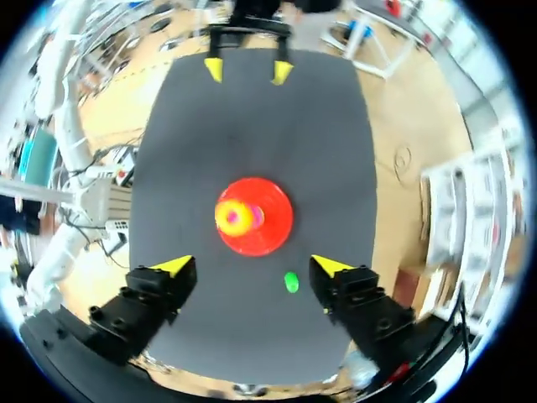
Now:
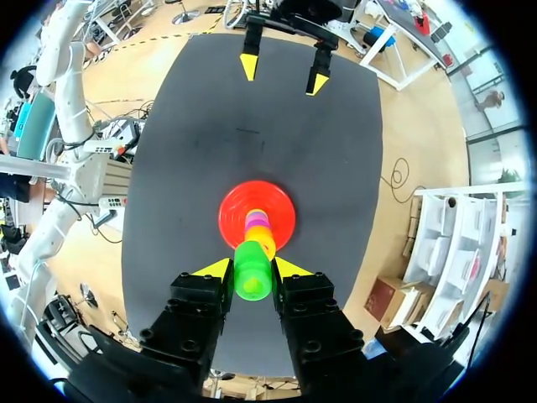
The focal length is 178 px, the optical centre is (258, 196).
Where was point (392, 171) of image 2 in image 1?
[393, 158]
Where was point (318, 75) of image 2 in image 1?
[277, 63]
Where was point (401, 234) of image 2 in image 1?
[415, 220]
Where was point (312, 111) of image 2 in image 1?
[292, 106]
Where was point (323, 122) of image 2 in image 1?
[305, 114]
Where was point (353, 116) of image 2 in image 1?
[334, 103]
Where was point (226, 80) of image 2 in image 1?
[207, 93]
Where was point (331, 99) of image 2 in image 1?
[309, 92]
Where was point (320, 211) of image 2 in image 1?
[318, 201]
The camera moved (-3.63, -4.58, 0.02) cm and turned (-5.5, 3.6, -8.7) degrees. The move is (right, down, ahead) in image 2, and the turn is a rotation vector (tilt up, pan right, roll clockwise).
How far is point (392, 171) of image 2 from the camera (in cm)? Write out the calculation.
Match in image 1: (393, 158)
Lens distortion: too large to triangulate
Depth: about 123.1 cm
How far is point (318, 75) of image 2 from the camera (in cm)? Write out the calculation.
Match in image 1: (277, 63)
Lens distortion: too large to triangulate
Depth: about 19.7 cm
